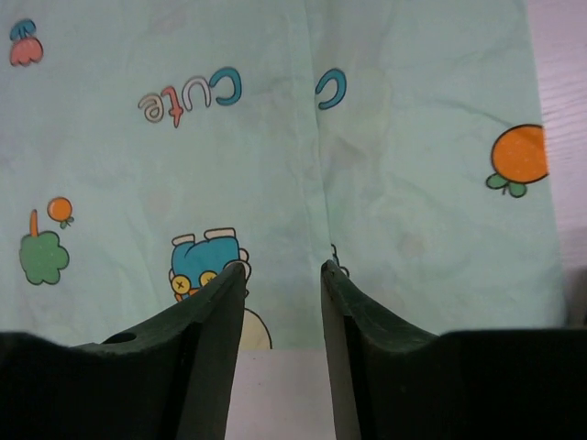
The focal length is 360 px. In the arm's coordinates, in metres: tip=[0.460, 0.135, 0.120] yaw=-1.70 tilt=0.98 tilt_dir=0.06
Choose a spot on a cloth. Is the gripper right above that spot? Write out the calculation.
Cloth: at (186, 137)
Going straight down, the gripper lands at: (325, 262)
Gap right in the image ~ -0.098 m
Gap up in the image ~ 0.090 m
Image right, in the arm's axes = (cos(yaw), sin(yaw)) = (cos(-1.70), sin(-1.70)) = (-0.129, -0.992)
Image up, in the arm's axes = (-sin(yaw), cos(yaw)) = (0.992, -0.129)
Move = gap right * image right + gap up * image up = -0.098 * (-0.129, -0.992) + 0.090 * (0.992, -0.129) = (0.102, 0.086) m
New position = tip + move = (0.460, 0.135) + (0.102, 0.086) = (0.562, 0.221) m
Length of the move = sqrt(0.102**2 + 0.086**2) = 0.133 m
Lined up (within 0.02 m)? 0.133 >= 0.02, so no
